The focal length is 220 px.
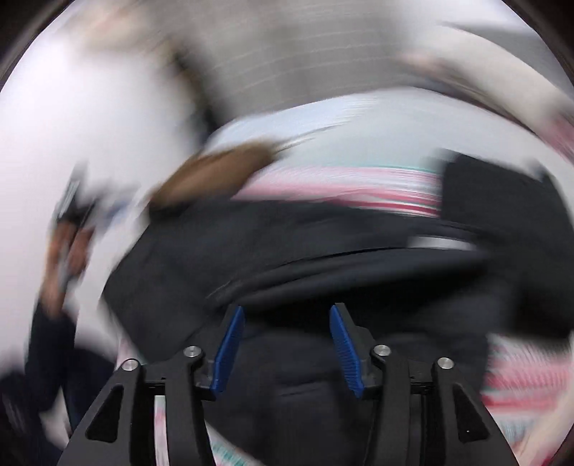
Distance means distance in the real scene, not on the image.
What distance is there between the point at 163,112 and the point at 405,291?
2.319 meters

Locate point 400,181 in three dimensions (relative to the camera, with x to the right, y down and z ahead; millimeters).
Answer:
(247, -146, 415)

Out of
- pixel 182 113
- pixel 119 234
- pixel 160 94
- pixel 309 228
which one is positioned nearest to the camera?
pixel 309 228

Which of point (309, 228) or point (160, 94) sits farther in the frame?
point (160, 94)

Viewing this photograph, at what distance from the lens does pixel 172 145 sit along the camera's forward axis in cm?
166.9

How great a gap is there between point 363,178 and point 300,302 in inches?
14.47

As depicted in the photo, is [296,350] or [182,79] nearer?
[296,350]

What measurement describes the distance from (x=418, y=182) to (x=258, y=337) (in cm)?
43.2

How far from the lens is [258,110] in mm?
2027

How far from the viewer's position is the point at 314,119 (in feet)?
3.005

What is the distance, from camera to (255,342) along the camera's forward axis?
20.9 cm

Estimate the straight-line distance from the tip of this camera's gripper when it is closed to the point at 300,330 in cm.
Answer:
9.4

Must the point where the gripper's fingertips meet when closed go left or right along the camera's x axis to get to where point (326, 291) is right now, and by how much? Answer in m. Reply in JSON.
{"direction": "right", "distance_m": 0.036}

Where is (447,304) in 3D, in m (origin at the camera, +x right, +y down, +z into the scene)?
(0.151, 0.052, 0.161)

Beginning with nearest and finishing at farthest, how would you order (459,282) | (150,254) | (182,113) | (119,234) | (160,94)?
(459,282), (150,254), (119,234), (160,94), (182,113)

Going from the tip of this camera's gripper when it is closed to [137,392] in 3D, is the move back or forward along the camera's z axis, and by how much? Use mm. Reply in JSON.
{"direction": "back", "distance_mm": 80}

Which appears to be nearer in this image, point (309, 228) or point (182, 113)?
point (309, 228)

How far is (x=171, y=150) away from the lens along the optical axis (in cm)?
166.0

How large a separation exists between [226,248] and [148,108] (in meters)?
1.930

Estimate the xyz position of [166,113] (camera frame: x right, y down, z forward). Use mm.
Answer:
(-1176, -1324, 1605)

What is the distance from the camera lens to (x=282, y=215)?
328 millimetres

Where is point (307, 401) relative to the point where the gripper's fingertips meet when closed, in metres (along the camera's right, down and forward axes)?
(0.016, 0.090, 0.019)

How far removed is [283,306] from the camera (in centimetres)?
21.9

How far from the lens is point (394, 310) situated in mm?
184

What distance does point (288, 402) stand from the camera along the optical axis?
0.151m

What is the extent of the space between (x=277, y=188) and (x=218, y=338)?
1.610 feet

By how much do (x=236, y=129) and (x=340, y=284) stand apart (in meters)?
1.316
